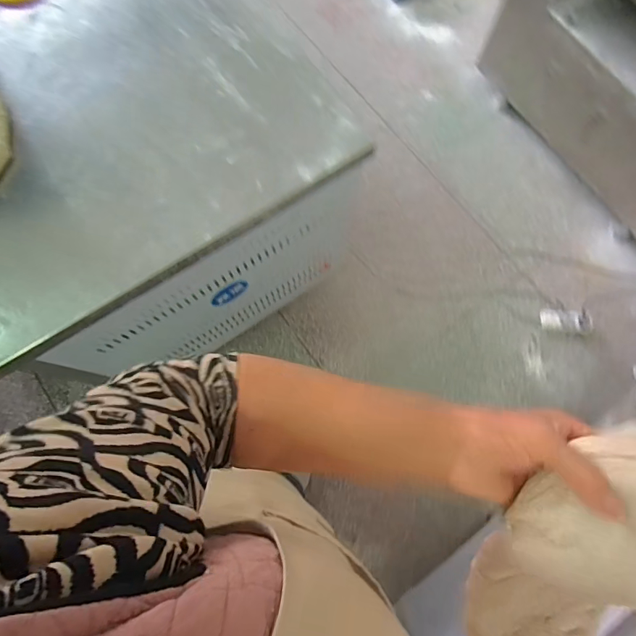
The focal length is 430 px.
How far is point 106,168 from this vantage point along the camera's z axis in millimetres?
751

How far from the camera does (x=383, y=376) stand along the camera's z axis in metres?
1.410

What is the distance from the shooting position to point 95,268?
0.702 meters

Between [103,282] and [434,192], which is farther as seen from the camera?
[434,192]

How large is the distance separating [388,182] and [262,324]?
2.257ft

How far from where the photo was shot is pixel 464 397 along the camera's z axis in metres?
1.406

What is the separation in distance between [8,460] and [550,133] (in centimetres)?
184.0

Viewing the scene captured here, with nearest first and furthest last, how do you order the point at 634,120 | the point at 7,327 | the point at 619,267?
1. the point at 7,327
2. the point at 634,120
3. the point at 619,267

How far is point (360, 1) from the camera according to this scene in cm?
176.2

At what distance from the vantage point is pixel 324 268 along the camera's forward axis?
1230 millimetres

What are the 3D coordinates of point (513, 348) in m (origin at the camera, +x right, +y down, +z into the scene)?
(0.652, 0.101, 1.415)

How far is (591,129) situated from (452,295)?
28.05 inches

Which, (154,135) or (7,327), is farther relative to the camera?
(154,135)

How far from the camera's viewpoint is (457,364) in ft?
4.672

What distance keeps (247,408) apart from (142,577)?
0.165 m

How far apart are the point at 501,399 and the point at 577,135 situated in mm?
950

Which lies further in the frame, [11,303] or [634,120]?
[634,120]

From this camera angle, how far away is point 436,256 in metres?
1.484

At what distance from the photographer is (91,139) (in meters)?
0.755

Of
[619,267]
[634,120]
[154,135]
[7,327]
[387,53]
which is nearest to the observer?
[7,327]

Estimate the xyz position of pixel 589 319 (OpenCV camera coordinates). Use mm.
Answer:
(904, 3, 1414)

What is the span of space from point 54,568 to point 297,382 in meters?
0.208

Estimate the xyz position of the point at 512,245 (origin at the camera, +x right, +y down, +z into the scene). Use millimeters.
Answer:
(710, -266, 1543)
